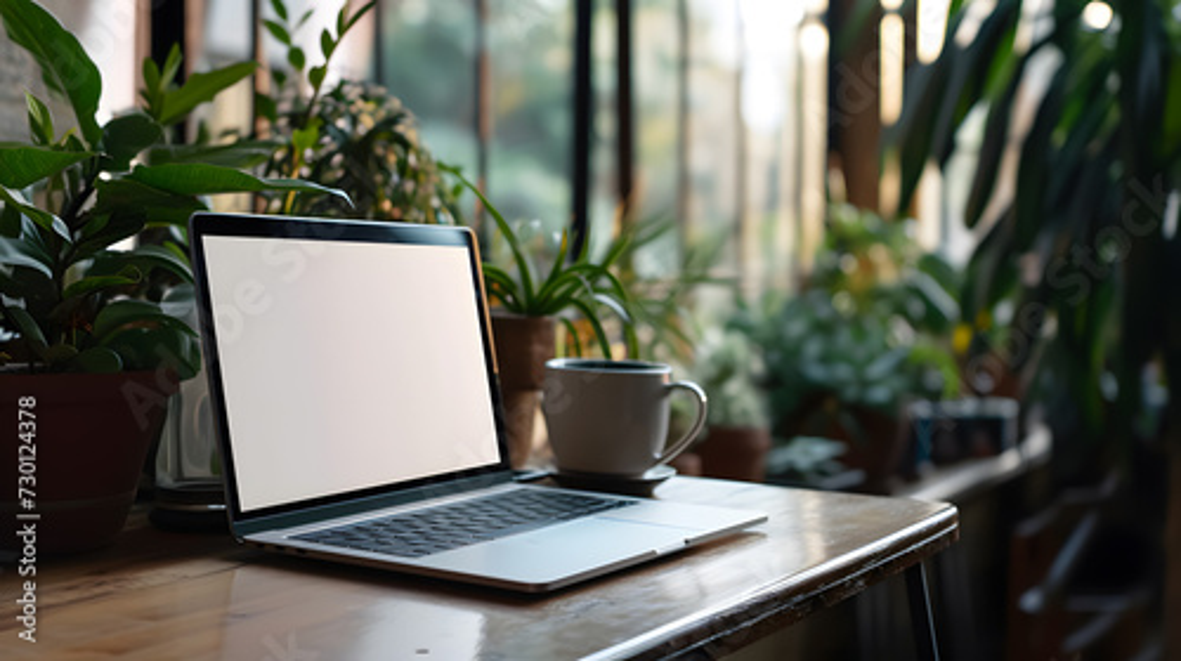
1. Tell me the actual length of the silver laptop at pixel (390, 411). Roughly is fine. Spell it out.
One foot
